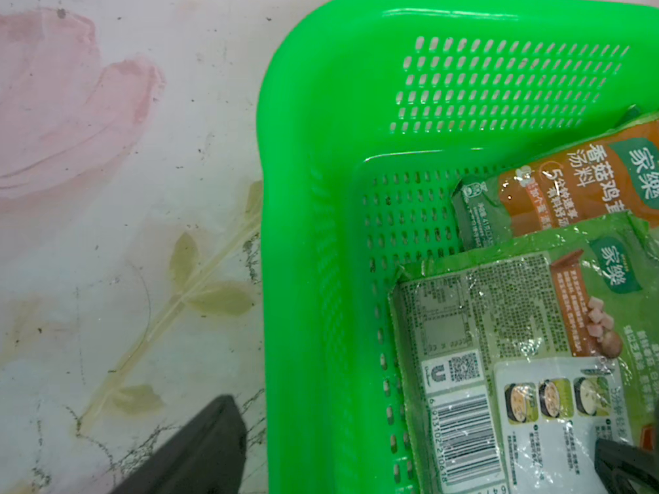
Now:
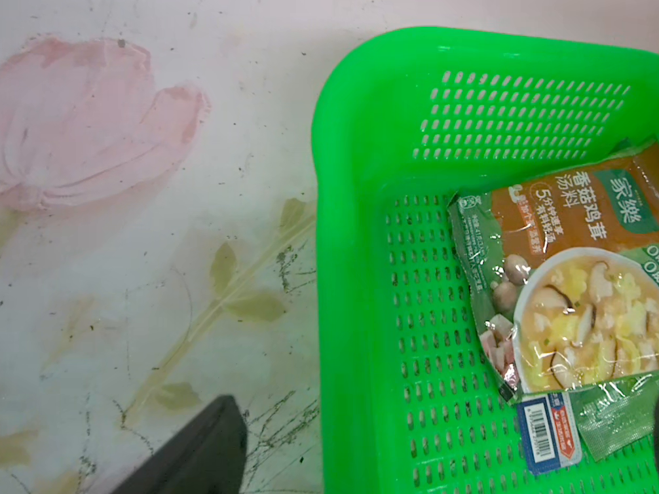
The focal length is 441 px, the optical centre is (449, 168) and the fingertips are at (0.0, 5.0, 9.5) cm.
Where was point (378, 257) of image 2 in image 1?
[353, 242]
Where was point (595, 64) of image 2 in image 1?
[587, 24]
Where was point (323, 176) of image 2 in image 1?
[268, 160]
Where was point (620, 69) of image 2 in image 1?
[616, 29]
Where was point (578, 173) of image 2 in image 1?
[593, 147]
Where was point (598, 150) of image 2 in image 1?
[600, 118]
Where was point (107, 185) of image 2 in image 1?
[51, 173]
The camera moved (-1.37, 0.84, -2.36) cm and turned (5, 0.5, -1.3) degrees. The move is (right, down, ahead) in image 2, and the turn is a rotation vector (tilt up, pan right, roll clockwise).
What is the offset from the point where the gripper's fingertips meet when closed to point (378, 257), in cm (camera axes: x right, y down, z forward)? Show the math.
In image 1: (353, 242)
Lens distortion: small
Corrected for the turn = (353, 242) rotated by (-5, -0.5, 1.3) degrees = (345, 280)
Parallax in x = 345 − 378 = -33 px
Pixels from centre = 345 − 449 = -104 px
Depth = (focal length × move right − pixels from centre × move ahead) / parallax = (441 × (-1.37) − (-104) × (-2.36)) / (-33) = (-604.17 − 245.44) / (-33) = -849.61 / (-33) = 25.7 cm
Right of the camera ≈ -4.1 cm
Down from the camera ≈ 4.9 cm
Offset = (right, down, depth) − fingertips = (-4.1, 4.9, 25.7) − (0.0, 5.0, 9.5) = (-4.1, -0.1, 16.2) cm
Between the fingers? no
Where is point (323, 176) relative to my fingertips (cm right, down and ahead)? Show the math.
In image 1: (268, 160)
Lens distortion: small
Corrected for the turn = (268, 160) rotated by (-5, -0.5, 1.3) degrees = (263, 194)
Parallax in x = 263 − 323 = -60 px
Pixels from centre = 263 − 449 = -186 px
Depth = (focal length × move right − pixels from centre × move ahead) / parallax = (441 × (-1.37) − (-186) × (-2.36)) / (-60) = (-604.17 − 438.96) / (-60) = -1043.13 / (-60) = 17.4 cm
Right of the camera = (x − centre x) × depth / focal length = (323 − 449) × 17.4 / 441 = -5.0 cm
Down from the camera = (y − centre y) × depth / focal length = (176 − 168) × 17.4 / 441 = 0.3 cm
Offset = (right, down, depth) − fingertips = (-5.0, 0.3, 17.4) − (0.0, 5.0, 9.5) = (-5.0, -4.7, 7.9) cm
Between the fingers? no
